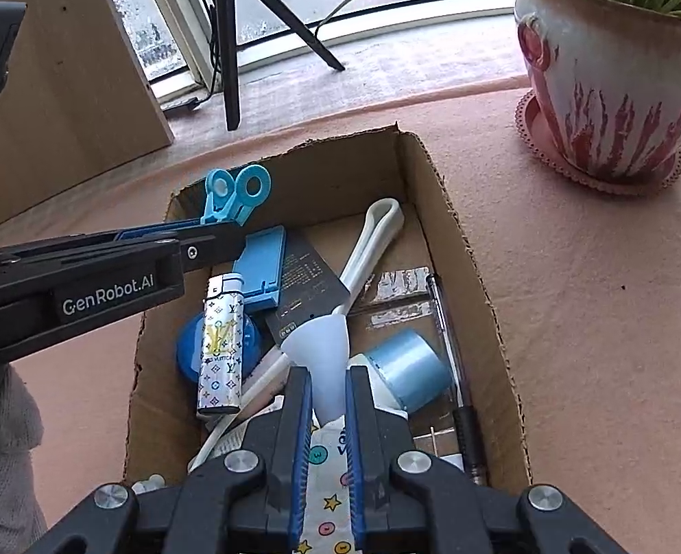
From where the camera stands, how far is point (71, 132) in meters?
0.409

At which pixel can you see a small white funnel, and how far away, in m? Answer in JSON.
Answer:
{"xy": [326, 353], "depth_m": 0.150}

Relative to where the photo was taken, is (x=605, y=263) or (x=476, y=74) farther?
(x=476, y=74)

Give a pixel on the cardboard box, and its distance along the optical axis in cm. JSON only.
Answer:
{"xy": [460, 285], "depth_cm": 20.8}

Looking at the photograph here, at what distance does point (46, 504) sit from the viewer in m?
0.222

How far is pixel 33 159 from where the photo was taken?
0.422 metres

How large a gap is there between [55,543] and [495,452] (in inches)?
6.68

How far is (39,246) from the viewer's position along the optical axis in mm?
117

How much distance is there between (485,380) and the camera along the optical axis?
0.180 metres

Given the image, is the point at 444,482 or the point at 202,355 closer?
the point at 444,482

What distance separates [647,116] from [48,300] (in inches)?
11.50

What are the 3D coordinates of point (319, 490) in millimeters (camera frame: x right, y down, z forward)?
(-7, 81, 146)

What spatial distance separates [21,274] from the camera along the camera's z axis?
0.267 ft

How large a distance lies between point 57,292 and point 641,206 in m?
0.339

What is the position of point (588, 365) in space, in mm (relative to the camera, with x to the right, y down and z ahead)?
(139, 50, 206)

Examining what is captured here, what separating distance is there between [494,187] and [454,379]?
15.6 cm

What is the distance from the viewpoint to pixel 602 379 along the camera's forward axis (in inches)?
7.82

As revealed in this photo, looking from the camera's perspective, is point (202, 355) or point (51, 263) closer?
point (51, 263)

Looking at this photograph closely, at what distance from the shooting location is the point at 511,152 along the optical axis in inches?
12.29
